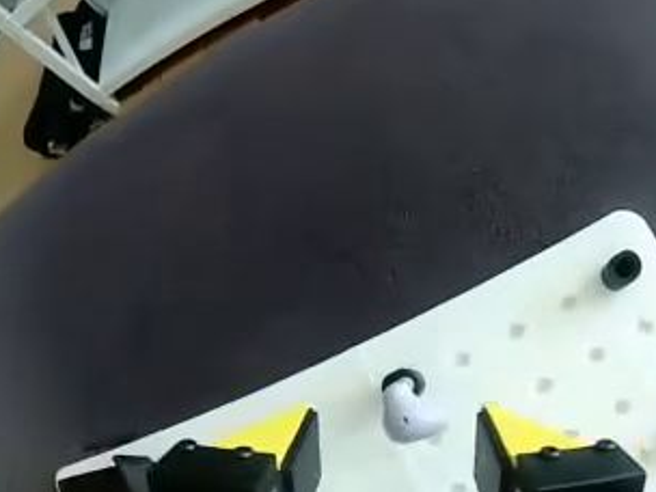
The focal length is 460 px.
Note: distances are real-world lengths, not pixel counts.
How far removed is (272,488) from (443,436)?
0.079 m

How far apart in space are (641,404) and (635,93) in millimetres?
126

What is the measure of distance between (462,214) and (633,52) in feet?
0.369

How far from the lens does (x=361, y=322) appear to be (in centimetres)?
16.6

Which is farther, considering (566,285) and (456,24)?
(456,24)

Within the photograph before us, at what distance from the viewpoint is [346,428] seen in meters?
0.150

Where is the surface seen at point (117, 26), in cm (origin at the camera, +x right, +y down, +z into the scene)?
(-79.0, -76.9, 138.5)

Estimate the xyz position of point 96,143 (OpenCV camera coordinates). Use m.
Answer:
(-0.151, -0.064, 0.262)

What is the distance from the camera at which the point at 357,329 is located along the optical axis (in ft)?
0.543

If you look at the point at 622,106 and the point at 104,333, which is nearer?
the point at 622,106

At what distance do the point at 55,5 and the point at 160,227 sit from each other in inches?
74.67

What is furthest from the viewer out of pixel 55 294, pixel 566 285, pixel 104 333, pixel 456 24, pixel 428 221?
pixel 55 294

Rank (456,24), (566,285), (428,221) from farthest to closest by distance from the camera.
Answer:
(456,24)
(428,221)
(566,285)

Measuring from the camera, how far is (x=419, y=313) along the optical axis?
15.9 cm

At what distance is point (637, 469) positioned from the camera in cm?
6.3

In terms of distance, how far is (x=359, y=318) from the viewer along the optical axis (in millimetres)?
166

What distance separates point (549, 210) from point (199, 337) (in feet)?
0.494

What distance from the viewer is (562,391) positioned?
0.128 m

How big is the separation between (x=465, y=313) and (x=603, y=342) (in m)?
0.048

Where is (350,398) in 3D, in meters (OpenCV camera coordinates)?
(0.007, 0.053, 0.153)

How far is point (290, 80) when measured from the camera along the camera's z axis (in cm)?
21.4

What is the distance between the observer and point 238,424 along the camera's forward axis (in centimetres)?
16.6
